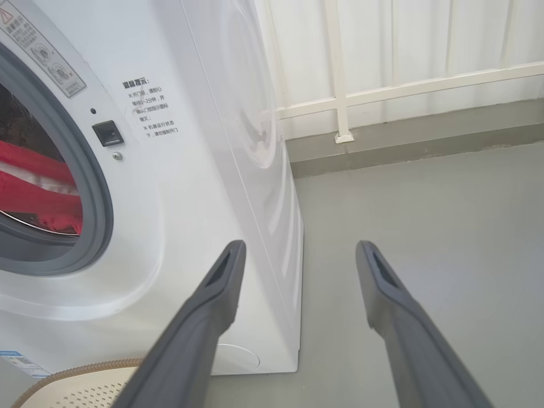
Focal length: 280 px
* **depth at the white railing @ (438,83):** 86 cm
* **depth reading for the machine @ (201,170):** 24 cm
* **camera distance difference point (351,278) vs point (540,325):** 18 cm
